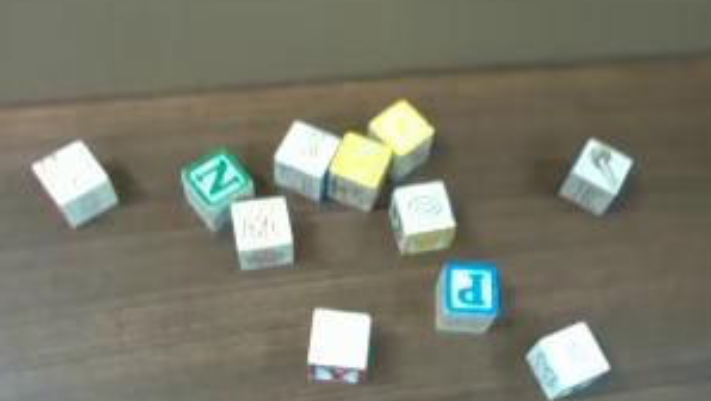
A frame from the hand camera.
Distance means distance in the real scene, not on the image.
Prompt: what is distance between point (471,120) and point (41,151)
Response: 26.6 cm

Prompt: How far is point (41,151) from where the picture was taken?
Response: 48.4 cm

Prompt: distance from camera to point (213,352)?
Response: 42.6 cm

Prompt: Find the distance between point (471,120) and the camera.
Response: 51.4 cm

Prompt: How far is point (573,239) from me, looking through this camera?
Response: 47.4 cm

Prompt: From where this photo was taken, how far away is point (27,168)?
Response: 47.8 cm

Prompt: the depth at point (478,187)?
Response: 48.8 cm

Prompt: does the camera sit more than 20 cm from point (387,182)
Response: yes

